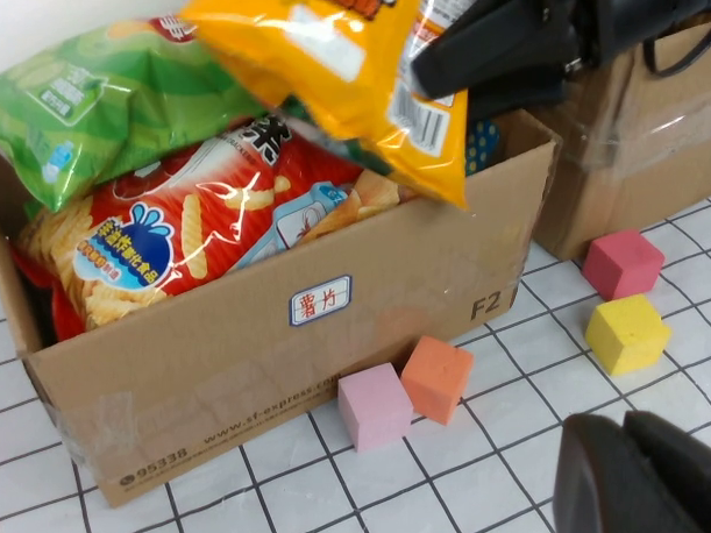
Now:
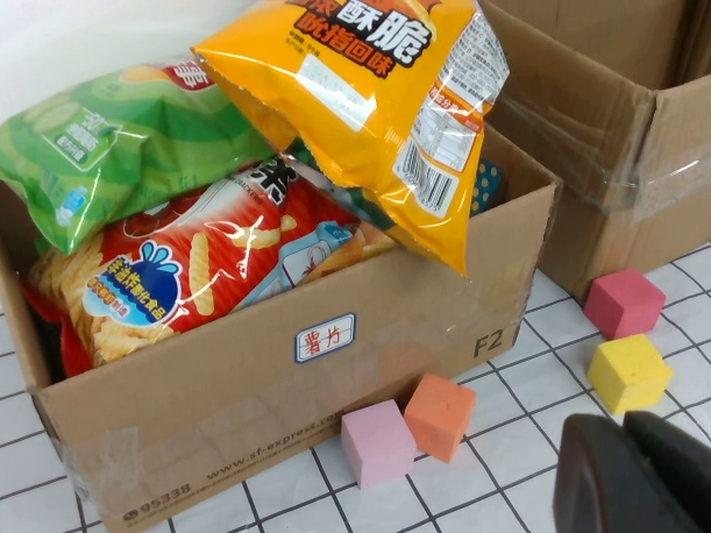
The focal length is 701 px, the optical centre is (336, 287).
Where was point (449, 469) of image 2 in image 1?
[446, 431]
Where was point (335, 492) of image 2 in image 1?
[332, 455]
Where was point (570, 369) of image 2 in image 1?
[568, 330]
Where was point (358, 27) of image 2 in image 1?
out of view
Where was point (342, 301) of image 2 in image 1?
[338, 263]
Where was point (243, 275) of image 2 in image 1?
[237, 237]
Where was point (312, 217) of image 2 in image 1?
[306, 177]
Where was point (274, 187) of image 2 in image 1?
[266, 147]
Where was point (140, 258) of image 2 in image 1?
[130, 221]
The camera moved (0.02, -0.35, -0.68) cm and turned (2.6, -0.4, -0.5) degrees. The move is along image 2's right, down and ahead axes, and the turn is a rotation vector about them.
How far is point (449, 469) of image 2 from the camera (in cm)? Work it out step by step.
Match in image 1: (446, 431)
Lens distortion: small
Corrected for the turn = (446, 431) rotated by (-2.6, 0.4, 0.5) degrees = (451, 466)
Parallax in y = 466 - 469 = -3 px, too small to triangulate
Depth ≈ 46.0 cm
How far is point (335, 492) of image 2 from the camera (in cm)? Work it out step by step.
Match in image 1: (332, 455)
Lens distortion: small
Corrected for the turn = (332, 455) rotated by (-2.6, 0.4, 0.5) degrees = (335, 489)
Parallax in y = 489 - 492 = -3 px, too small to triangulate
Depth ≈ 44.9 cm
